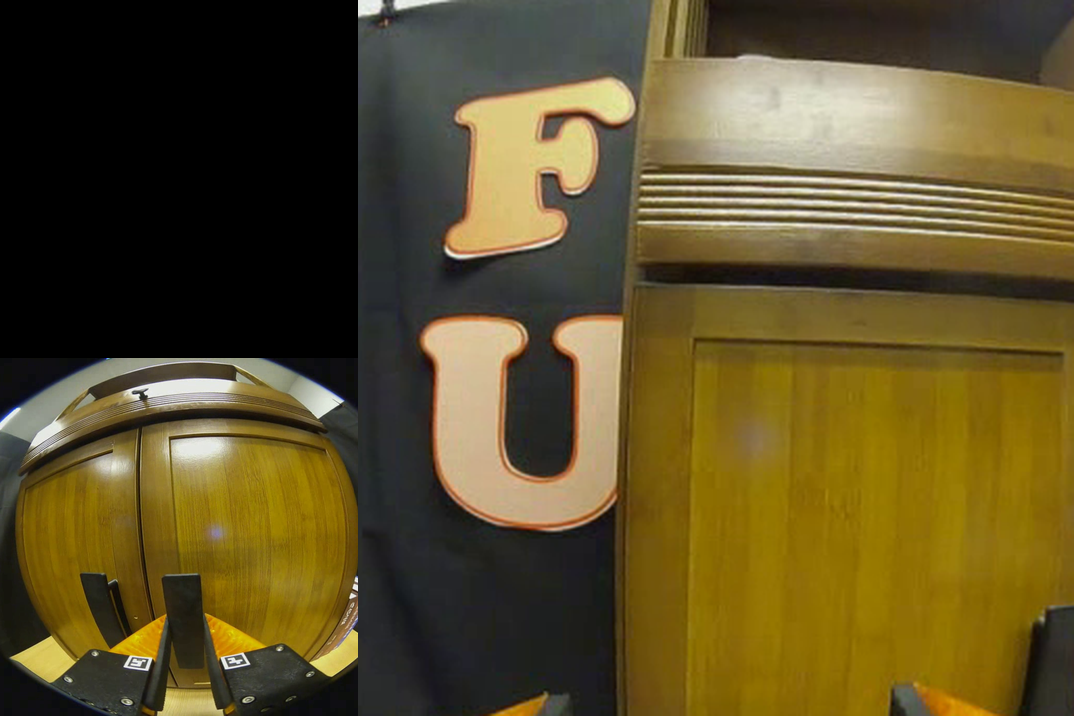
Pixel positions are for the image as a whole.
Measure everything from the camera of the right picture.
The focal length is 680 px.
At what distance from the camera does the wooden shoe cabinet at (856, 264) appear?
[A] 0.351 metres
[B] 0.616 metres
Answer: A
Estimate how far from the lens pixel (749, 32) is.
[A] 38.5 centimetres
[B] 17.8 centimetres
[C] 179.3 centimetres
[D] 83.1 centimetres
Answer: D
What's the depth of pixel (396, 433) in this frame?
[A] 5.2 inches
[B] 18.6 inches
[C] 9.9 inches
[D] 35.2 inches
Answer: D
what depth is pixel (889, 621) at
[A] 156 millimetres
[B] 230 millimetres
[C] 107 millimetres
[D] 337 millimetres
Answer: D
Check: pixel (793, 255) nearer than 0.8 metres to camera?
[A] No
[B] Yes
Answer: B
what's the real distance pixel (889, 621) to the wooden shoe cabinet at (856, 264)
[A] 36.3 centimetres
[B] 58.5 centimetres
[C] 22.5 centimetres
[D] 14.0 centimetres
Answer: C
